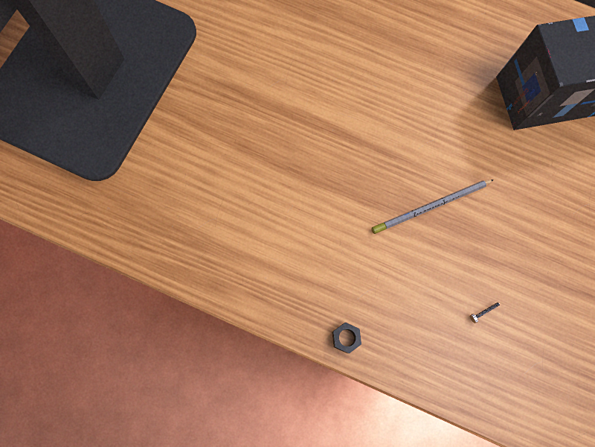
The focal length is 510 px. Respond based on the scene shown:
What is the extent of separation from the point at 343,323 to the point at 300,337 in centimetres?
4.6

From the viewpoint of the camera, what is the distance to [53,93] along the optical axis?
544 millimetres

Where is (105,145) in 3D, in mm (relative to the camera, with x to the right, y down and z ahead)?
(-202, -82, 531)

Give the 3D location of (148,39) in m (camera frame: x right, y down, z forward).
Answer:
(-0.166, -0.205, 0.564)

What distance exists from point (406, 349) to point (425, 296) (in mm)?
57

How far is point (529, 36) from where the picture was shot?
0.503 metres

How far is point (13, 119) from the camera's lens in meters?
0.534

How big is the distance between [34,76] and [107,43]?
3.95 inches

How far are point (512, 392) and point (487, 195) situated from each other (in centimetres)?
20.1

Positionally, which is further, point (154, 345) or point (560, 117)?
point (154, 345)

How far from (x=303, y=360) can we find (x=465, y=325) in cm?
80.7

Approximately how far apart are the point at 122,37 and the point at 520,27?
1.514ft

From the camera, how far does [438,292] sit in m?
0.516

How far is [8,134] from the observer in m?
0.530

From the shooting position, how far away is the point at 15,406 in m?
1.212

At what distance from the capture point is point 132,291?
4.232 ft

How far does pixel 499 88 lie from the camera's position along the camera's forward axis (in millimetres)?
577

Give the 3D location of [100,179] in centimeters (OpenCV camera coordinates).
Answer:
(-20.5, -4.5, 52.7)

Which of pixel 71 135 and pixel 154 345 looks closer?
pixel 71 135

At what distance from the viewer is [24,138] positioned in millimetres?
529
